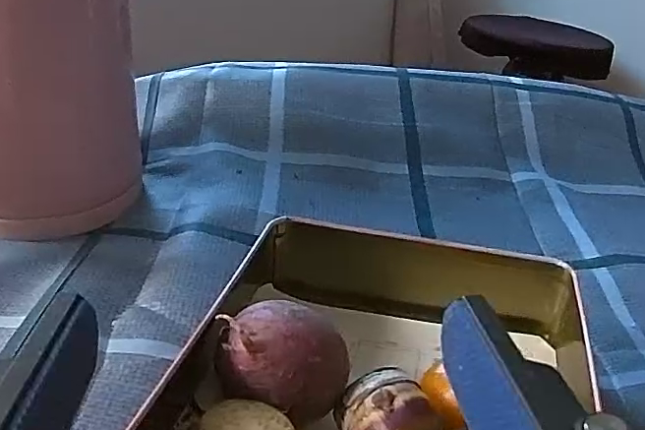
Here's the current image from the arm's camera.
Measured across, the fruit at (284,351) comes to 4.7 cm.
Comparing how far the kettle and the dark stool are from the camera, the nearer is the kettle.
